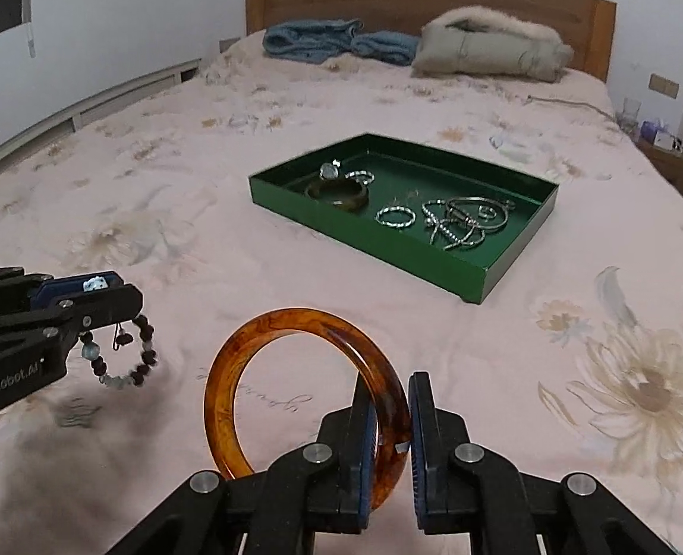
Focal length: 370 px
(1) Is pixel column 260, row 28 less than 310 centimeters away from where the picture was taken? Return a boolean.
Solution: true
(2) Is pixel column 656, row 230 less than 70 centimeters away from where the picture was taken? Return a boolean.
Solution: true
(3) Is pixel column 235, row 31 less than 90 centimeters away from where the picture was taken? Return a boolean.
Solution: false
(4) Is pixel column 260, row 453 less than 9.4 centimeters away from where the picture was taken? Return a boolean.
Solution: false
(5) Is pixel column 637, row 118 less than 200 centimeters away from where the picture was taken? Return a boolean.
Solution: true
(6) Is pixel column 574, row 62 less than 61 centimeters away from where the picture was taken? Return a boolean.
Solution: false
